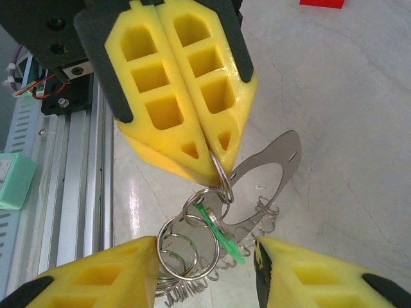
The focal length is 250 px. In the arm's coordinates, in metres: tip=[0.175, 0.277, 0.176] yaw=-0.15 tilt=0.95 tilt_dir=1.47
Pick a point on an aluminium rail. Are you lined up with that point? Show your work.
Aluminium rail: at (70, 193)
Where the gripper would land if lowered straight down: (218, 274)
Offset right in the picture: about -0.171 m
Offset up in the picture: about 0.089 m
Picture right, in the arm's axes = (cos(yaw), sin(yaw)) = (cos(-0.15), sin(-0.15)) = (0.989, -0.149)
Picture up, in the arm's axes = (-sin(yaw), cos(yaw)) = (0.149, 0.989)
Move = offset right * picture right + offset up * picture up = -0.171 * (0.989, -0.149) + 0.089 * (0.149, 0.989) = (-0.156, 0.113) m
Goal = tip + move = (0.175, 0.277) + (-0.156, 0.113) = (0.019, 0.390) m
Length of the move = sqrt((-0.156)^2 + 0.113^2) = 0.193 m
Lined up (within 0.02 m)? 0.193 >= 0.02, so no
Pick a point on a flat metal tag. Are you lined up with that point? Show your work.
Flat metal tag: at (273, 176)
Where the gripper would land if lowered straight down: (218, 274)
Offset right in the picture: about 0.063 m
Offset up in the picture: about 0.097 m
Picture right, in the arm's axes = (cos(yaw), sin(yaw)) = (cos(-0.15), sin(-0.15)) = (0.989, -0.149)
Picture up, in the arm's axes = (-sin(yaw), cos(yaw)) = (0.149, 0.989)
Move = offset right * picture right + offset up * picture up = 0.063 * (0.989, -0.149) + 0.097 * (0.149, 0.989) = (0.077, 0.087) m
Goal = tip + move = (0.175, 0.277) + (0.077, 0.087) = (0.252, 0.364) m
Length of the move = sqrt(0.077^2 + 0.087^2) = 0.116 m
Lined up (within 0.02 m)? 0.116 >= 0.02, so no
